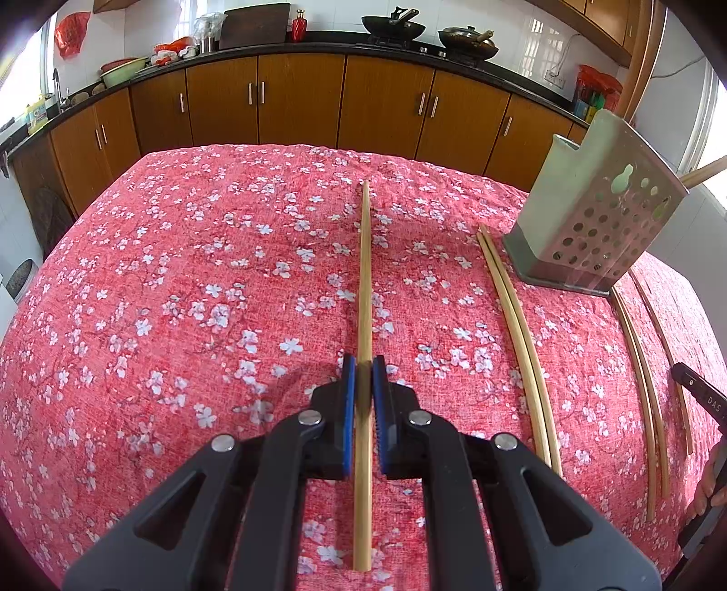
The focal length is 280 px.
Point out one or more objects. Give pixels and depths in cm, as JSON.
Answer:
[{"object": "wooden chopstick", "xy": [364, 272], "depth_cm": 16.9}, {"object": "grey perforated utensil holder", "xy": [595, 218], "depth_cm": 13.7}, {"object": "red floral tablecloth", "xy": [181, 296], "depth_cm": 14.1}]

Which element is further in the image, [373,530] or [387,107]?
[387,107]

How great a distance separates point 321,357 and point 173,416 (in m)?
0.081

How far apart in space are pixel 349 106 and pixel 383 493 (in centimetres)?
130.8

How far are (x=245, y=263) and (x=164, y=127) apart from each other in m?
1.524

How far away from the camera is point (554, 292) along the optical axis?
189 millimetres

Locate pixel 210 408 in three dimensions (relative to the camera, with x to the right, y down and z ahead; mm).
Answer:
(-70, 51, 107)

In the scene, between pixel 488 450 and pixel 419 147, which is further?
pixel 419 147

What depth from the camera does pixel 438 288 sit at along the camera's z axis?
172mm

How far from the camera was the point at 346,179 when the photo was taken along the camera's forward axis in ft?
0.790

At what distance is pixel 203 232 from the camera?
177 millimetres

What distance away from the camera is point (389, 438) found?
0.073 m

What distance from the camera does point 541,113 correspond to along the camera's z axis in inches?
37.04

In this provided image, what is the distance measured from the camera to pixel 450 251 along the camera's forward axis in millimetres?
198

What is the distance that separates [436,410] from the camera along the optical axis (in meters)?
0.123

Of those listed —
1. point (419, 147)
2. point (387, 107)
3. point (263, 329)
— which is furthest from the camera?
point (419, 147)

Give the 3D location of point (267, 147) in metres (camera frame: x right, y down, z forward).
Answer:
(-0.109, -0.171, 0.275)

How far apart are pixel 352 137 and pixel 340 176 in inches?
43.25
